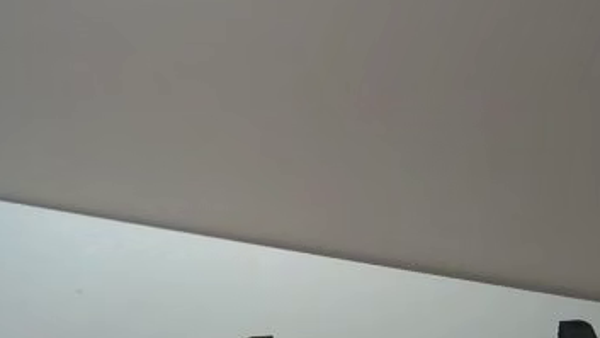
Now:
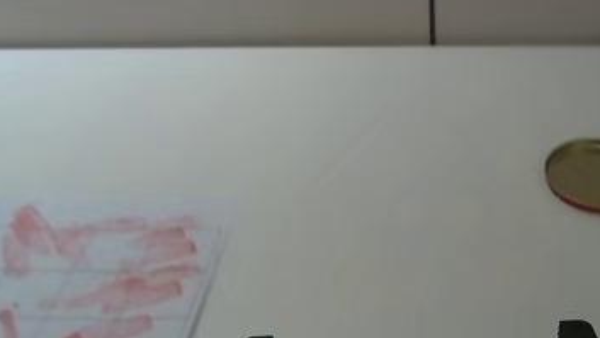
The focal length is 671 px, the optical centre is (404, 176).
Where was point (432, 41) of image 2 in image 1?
out of view
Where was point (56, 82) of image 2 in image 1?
[318, 282]
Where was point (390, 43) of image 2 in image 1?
[587, 296]
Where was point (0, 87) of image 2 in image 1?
[276, 278]
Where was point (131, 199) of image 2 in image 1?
out of view
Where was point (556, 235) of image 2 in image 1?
out of view
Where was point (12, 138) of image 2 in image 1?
[289, 323]
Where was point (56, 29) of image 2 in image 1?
[322, 240]
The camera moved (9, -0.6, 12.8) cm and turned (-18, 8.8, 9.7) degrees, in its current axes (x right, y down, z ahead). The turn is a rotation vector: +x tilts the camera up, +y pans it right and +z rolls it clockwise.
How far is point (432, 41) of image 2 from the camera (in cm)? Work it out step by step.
Match in image 1: out of view, so can't triangulate
Depth by eye ≈ 56.0 cm
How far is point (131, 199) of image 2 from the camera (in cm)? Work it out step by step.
Match in image 1: out of view, so can't triangulate
Depth by eye ≈ 42.0 cm
